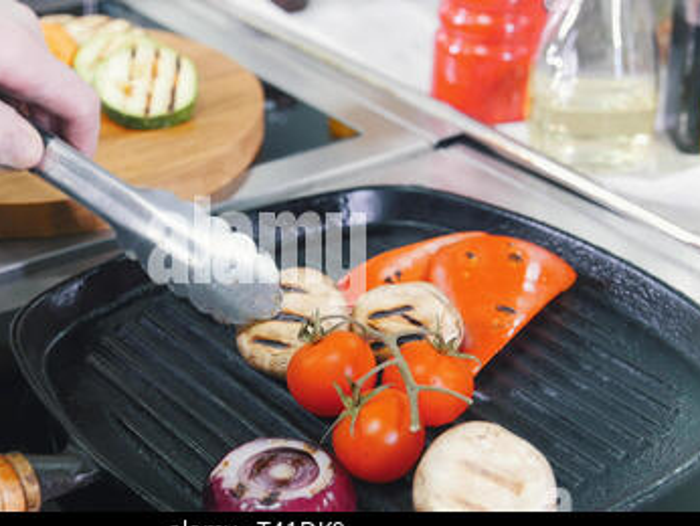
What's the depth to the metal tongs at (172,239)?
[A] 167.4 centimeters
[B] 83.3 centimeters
B
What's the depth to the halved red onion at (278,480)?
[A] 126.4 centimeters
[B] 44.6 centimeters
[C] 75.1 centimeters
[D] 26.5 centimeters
C
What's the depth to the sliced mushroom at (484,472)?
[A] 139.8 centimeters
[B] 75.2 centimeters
B
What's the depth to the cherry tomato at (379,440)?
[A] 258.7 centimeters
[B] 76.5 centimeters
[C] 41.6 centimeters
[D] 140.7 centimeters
B
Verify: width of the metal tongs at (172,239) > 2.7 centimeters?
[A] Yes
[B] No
A
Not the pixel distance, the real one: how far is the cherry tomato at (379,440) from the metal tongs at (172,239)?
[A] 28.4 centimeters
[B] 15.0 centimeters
B
